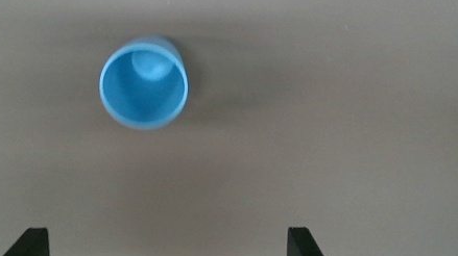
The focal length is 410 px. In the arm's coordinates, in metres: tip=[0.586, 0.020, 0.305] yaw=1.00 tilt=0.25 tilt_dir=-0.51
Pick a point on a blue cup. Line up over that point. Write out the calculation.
Blue cup: pixel (144, 76)
Where the gripper would land: (179, 72)
Error right in the picture ≈ -0.043 m
Error up in the picture ≈ -0.031 m
Picture right, in the arm's axes = (cos(yaw), sin(yaw)) = (cos(1.00), sin(1.00)) = (0.540, 0.841)
Picture up, in the arm's axes = (-sin(yaw), cos(yaw)) = (-0.841, 0.540)
Move = error right · picture right + error up · picture up = -0.043 · (0.540, 0.841) + (-0.031) · (-0.841, 0.540) = (0.003, -0.053) m
Target = tip + move = (0.586, 0.020) + (0.003, -0.053) = (0.589, -0.033) m
Length of the move = √(0.003² + (-0.053)²) = 0.053 m
Lined up to begin with (within 0.02 m)? 0.053 ≥ 0.02, so no
